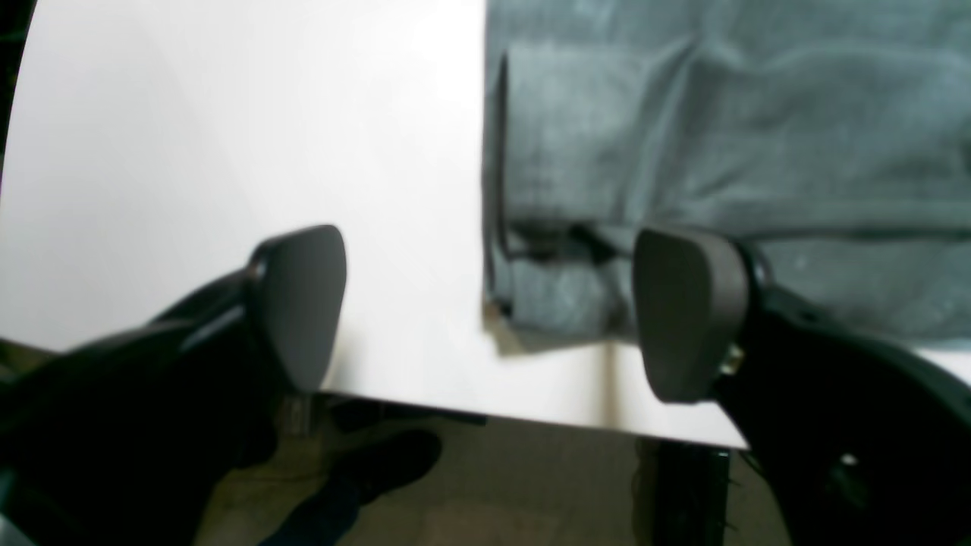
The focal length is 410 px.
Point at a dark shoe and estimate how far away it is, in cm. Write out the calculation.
Pixel: (385, 465)
Edge pixels: (352, 481), (439, 439)
Apparent size = sqrt((439 - 352)^2 + (481 - 439)^2) = 97 px
Physical size ≈ 19.7 cm
Depth = focal length * physical size / apparent size = 410 * 19.7 / 97 = 83.3 cm
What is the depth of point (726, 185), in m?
0.135
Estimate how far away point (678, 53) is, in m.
0.136
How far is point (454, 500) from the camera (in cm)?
92.4
